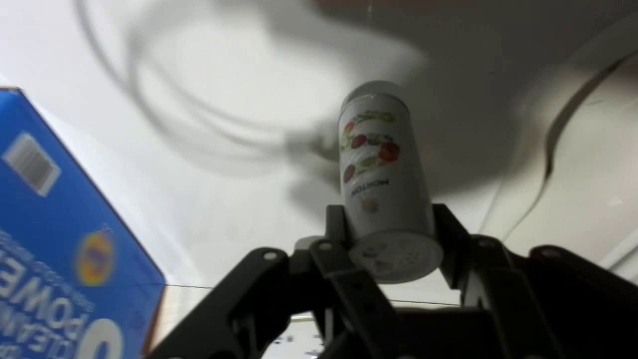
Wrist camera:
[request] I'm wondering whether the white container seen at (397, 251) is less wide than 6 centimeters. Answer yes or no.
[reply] Yes
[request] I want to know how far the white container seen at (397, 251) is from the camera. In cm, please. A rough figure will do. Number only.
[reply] 14
